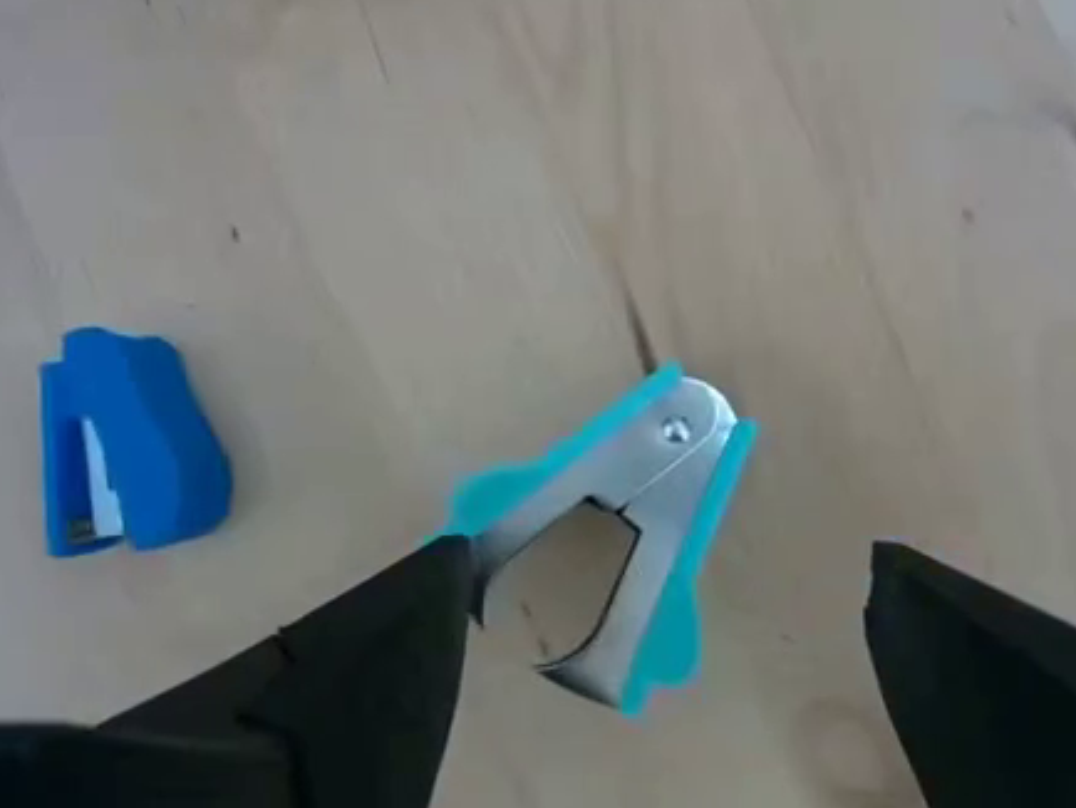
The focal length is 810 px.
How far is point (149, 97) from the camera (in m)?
0.153
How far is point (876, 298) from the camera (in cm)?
14.7
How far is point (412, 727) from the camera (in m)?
0.083
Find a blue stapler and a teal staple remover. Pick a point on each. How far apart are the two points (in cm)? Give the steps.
Blue stapler: pixel (132, 454), depth ≈ 13.6 cm
Teal staple remover: pixel (645, 464), depth ≈ 13.0 cm
Gap in the image plane ≈ 8.7 cm
Depth gap = 13.6 − 13.0 = 0.6 cm
Total distance = √(gap in the image plane² + depth gap²) = √(8.7² + 0.6²) = 8.7 cm
